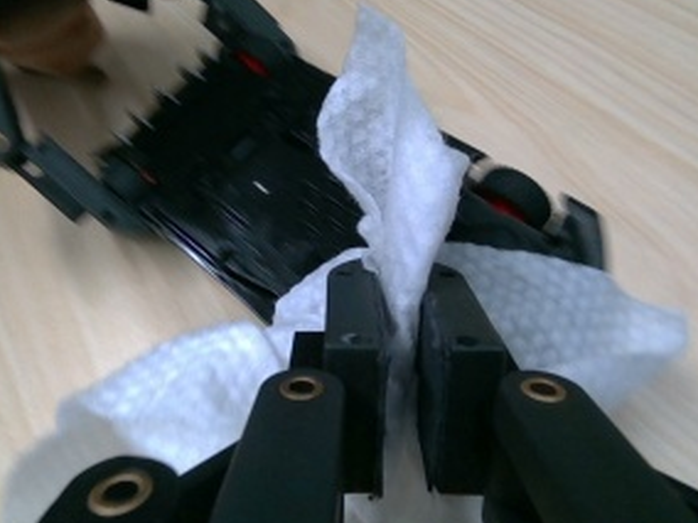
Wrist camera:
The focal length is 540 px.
Operator: What is the direct line distance between the surface at column 153, row 396 and the crumpled white wipe at column 394, row 153? In inches, please. Leave out the unit.
Robot: 2.5
Operator: what is the distance from camera to the surface at column 269, row 286 minus the distance to the crumpled white wipe at column 394, row 153
In inches, please. Leave out the unit.
Robot: 0.8
Operator: Which has the larger depth value, the surface at column 195, row 52 or the surface at column 399, row 180?
Robot: surface at column 195, row 52
Operator: What depth does the camera see the surface at column 593, row 303 at? In inches, please. Leave out the unit.
Robot: 3.7
